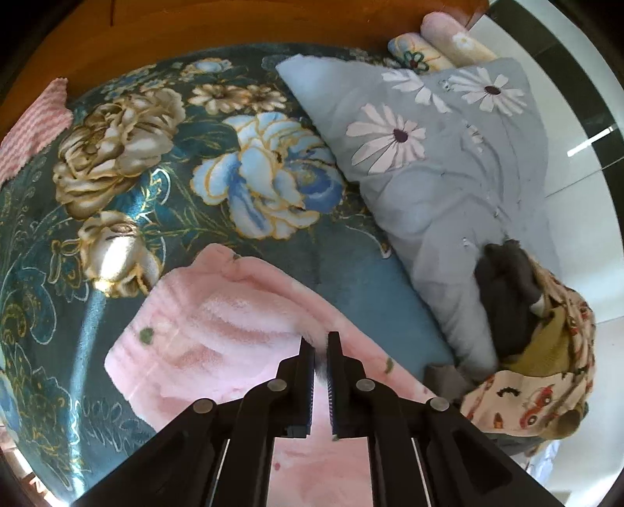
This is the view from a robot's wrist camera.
[request] Report the point-to-point distance between point 505,244 and point 511,248. Report lengths in mm.
[reply] 18 millimetres
[request] Point 275,98 — depth? Report lengths in mm.
[reply] 305 millimetres
[request] What's nearer the camera in this picture, point 505,244 or point 253,192?
[reply] point 253,192
[request] I'd like the distance from the camera to point 366,258. Report lengths in mm.
[reply] 300 millimetres
[request] What's the distance from my viewpoint to point 511,248? Report lengths in mm.
[reply] 295 millimetres
[request] depth from camera for point 330,117
Report lengths in mm.
[reply] 276 millimetres
